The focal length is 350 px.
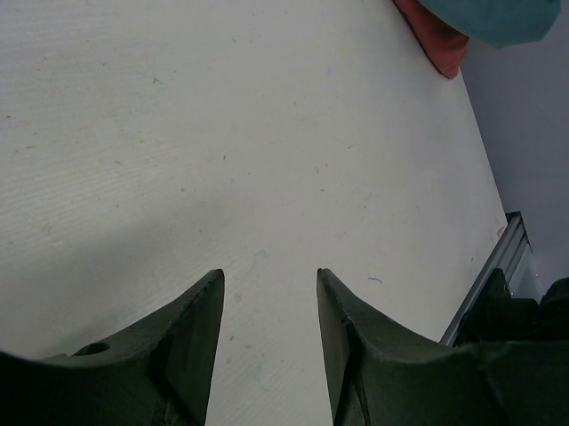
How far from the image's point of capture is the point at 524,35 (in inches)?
17.04

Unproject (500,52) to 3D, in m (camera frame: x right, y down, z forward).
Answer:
(0.380, -0.296, 0.620)

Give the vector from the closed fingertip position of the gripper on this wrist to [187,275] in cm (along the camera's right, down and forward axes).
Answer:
(-6.1, 1.5, 8.2)

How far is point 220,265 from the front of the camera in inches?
9.75

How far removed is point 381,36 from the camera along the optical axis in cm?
45.0

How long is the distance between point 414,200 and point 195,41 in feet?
1.039

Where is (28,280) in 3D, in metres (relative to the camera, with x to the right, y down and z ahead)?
(-0.133, 0.033, 0.175)

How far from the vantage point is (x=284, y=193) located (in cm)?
29.8

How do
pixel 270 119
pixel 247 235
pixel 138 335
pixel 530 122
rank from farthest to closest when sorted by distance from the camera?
pixel 530 122, pixel 270 119, pixel 247 235, pixel 138 335

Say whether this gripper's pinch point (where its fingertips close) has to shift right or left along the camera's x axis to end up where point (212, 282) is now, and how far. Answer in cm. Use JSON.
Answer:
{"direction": "left", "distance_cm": 2.0}

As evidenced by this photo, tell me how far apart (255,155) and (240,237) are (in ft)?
0.227

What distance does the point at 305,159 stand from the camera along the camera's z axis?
321mm

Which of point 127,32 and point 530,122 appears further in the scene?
point 530,122

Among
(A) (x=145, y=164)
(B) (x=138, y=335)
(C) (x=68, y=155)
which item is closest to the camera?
(B) (x=138, y=335)

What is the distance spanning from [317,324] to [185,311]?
224 mm

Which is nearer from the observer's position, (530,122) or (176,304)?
(176,304)

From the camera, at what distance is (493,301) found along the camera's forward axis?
51.6cm

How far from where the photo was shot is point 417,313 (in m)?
0.411

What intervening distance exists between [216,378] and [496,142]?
69.1 centimetres

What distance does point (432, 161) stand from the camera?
0.496 m

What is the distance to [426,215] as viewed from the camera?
46.1cm

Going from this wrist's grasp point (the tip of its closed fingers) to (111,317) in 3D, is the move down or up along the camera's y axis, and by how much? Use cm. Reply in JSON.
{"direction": "down", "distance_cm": 3.4}

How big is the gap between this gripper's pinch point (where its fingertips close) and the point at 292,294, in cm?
14.7

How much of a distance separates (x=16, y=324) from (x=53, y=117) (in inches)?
4.38

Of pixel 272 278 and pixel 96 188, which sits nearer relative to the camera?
pixel 96 188

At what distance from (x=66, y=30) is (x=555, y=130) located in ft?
2.422

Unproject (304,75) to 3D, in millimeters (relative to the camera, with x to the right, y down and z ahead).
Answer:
(14, -137, 337)
